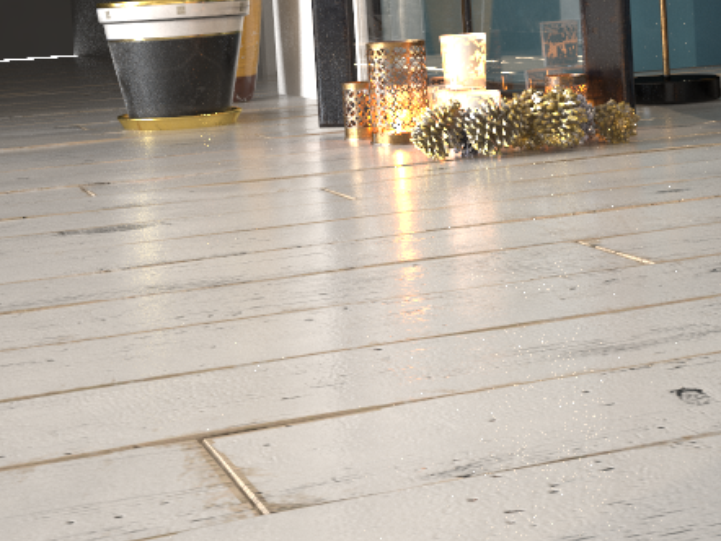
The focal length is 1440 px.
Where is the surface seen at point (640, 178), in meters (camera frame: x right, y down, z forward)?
(0.39, -0.13, 2.00)

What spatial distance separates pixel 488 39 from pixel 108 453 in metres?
1.97

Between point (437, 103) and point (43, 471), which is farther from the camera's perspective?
point (437, 103)

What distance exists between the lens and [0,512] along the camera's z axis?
83 cm

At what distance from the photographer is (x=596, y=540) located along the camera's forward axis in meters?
0.74

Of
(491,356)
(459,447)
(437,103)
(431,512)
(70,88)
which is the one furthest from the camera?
(70,88)

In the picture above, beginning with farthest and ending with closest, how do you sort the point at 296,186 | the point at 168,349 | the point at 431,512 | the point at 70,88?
the point at 70,88 > the point at 296,186 > the point at 168,349 > the point at 431,512

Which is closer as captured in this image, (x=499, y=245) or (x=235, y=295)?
(x=235, y=295)

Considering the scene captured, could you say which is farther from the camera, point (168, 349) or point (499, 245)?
point (499, 245)

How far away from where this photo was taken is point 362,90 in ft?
9.51

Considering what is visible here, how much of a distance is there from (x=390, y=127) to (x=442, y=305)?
1.49 metres

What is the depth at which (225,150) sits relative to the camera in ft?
8.88

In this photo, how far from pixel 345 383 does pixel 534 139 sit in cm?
140

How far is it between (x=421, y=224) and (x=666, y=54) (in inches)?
64.9

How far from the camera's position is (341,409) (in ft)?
3.22

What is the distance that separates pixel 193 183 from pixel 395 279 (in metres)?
0.90

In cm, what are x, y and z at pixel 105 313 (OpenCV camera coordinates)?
(-23, 4, 133)

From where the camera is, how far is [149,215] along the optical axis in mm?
1929

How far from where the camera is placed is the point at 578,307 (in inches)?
48.9

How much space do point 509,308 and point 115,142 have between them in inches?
76.0

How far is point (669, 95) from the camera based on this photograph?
310cm

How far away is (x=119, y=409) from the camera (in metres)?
1.02

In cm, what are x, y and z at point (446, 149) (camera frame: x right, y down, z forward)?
(14, -19, 232)
